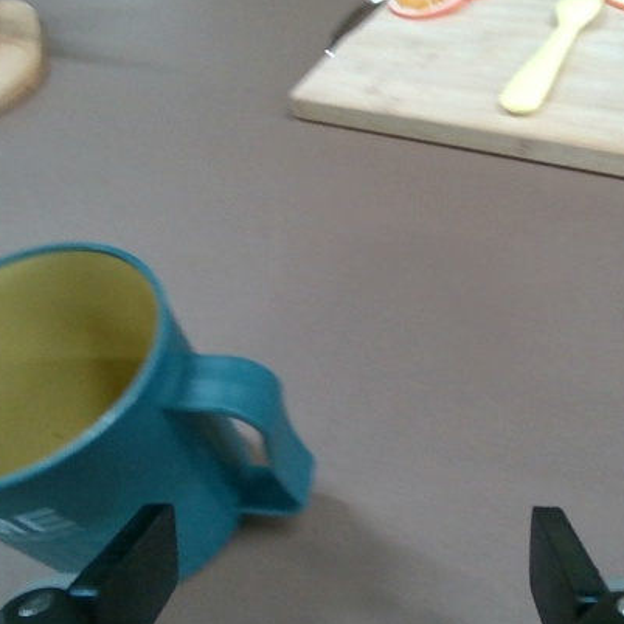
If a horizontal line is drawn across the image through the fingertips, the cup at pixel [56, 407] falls above it.
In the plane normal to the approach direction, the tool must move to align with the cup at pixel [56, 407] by 4.5 inches left and 0.9 inches up.
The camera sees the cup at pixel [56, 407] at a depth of 8.8 inches.
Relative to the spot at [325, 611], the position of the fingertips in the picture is higher.
